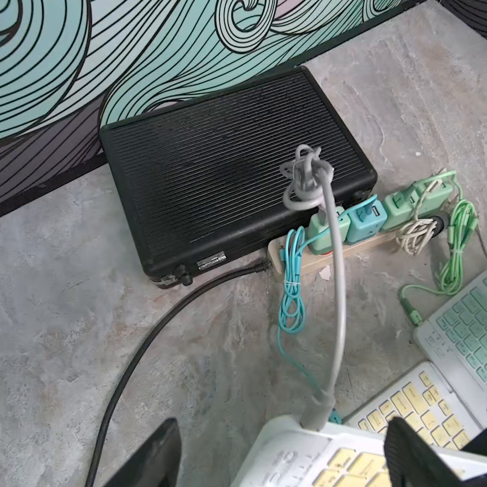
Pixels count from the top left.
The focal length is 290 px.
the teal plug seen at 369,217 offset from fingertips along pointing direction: 0.241 metres.
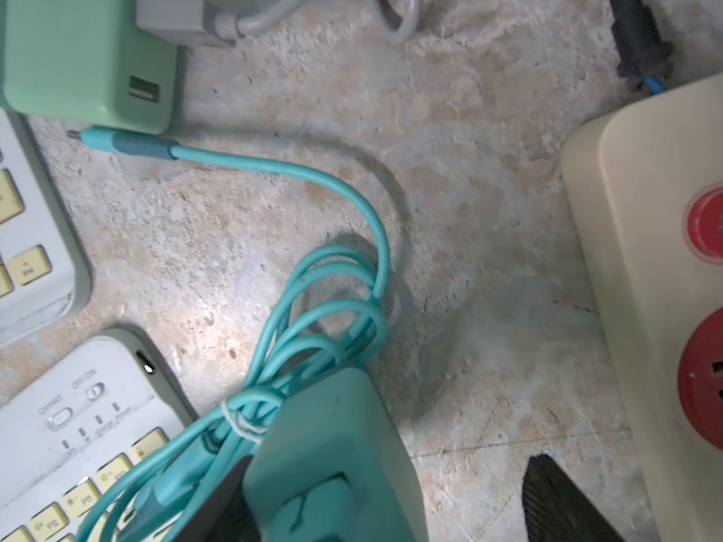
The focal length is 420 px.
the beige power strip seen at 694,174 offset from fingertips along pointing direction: 0.030 metres.
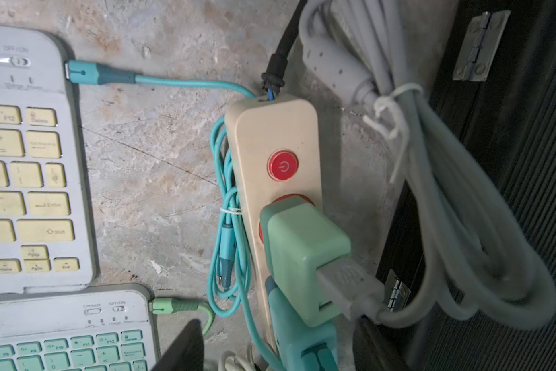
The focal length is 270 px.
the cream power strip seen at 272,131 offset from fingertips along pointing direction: 0.080 metres.
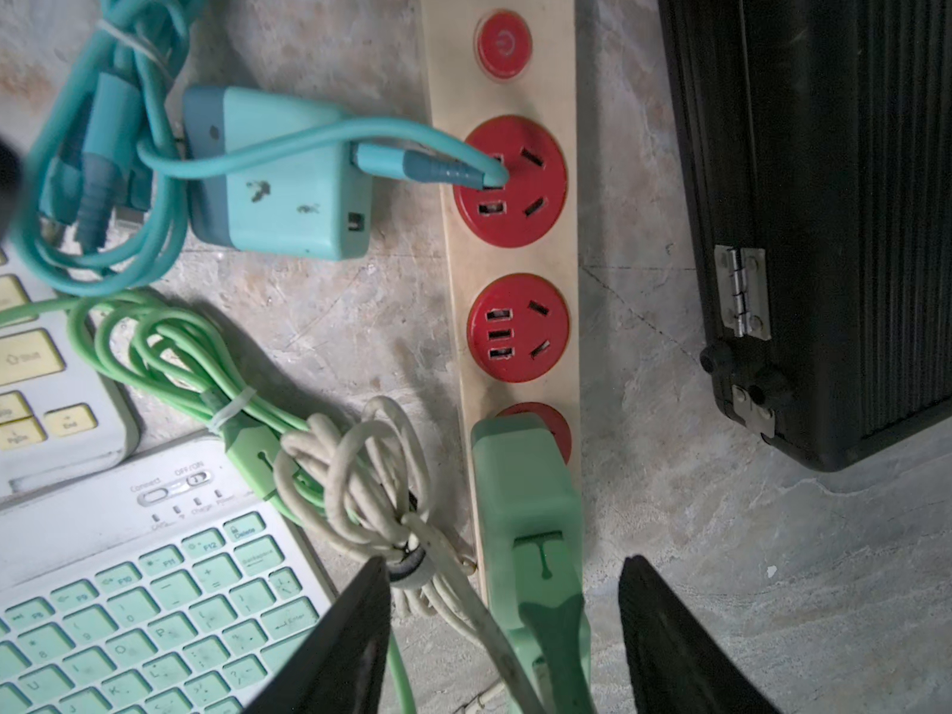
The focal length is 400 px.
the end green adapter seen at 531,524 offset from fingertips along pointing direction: 0.010 metres.
